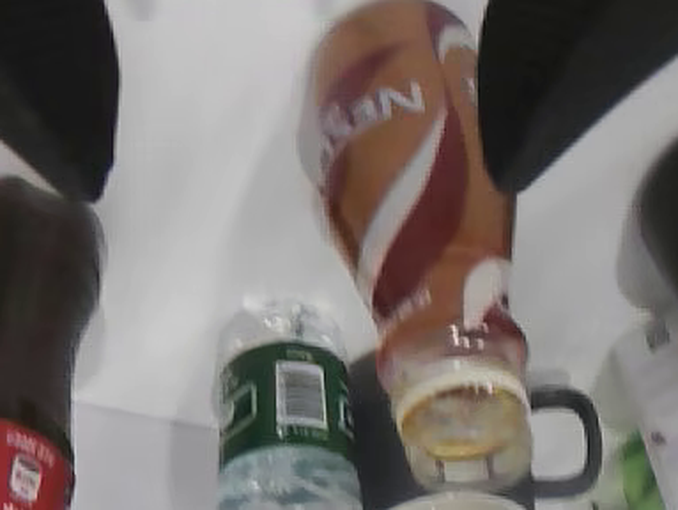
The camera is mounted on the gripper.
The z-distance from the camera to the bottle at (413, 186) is 20.8 centimeters.
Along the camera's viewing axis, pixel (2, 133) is 9.9 centimeters out.
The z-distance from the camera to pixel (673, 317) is 38.8 centimeters.
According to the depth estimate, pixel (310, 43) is 27.3 centimeters from the camera.
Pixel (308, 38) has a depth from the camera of 27.2 centimeters.
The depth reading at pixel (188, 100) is 28.6 centimeters.
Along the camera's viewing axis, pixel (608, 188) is 33.6 centimeters out.
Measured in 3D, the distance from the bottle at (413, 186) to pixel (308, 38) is 8.6 centimeters.
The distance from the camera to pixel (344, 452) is 33.8 centimeters.
